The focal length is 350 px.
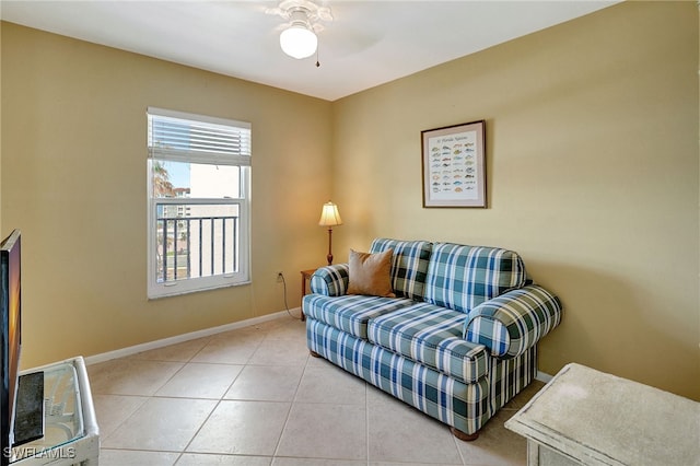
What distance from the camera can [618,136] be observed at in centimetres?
213

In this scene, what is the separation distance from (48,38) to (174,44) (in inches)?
32.2

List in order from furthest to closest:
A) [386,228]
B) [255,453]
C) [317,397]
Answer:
1. [386,228]
2. [317,397]
3. [255,453]

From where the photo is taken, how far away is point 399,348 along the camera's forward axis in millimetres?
2115

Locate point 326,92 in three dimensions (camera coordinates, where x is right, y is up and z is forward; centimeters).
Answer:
(-26, 155, 383)

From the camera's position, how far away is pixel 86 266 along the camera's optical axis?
8.75 feet

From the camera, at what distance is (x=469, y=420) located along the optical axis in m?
1.82

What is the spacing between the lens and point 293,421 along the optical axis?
2.02 metres

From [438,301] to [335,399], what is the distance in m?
1.04

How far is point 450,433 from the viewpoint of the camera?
1916 millimetres

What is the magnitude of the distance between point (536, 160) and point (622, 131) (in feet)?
1.65

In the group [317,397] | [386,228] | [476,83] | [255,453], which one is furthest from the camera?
[386,228]

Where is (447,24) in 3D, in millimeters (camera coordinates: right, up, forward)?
(667, 1419, 2369)

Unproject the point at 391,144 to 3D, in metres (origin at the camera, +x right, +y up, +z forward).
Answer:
(0.41, 0.89, 3.51)

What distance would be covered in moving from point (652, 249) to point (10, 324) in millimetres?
2878

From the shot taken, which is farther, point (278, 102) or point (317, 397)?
point (278, 102)

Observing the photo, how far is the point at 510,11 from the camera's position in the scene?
2.21 metres

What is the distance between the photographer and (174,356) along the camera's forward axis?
288 centimetres

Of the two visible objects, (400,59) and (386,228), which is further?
(386,228)

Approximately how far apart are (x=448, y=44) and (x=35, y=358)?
3.81 m

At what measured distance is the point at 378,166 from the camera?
3.65 m

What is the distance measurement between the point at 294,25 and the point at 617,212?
2.29 metres

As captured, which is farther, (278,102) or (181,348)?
(278,102)
